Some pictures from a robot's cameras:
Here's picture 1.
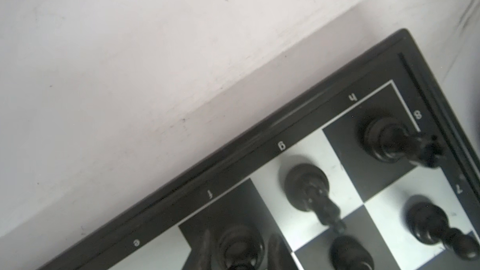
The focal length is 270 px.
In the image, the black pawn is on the right.
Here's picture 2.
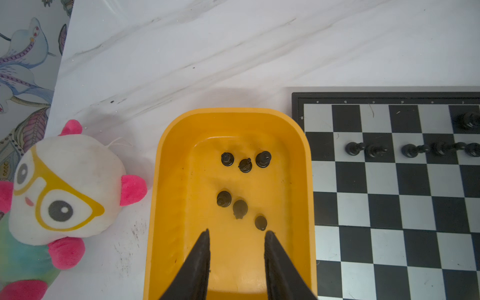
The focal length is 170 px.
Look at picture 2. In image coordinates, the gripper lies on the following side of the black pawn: left.
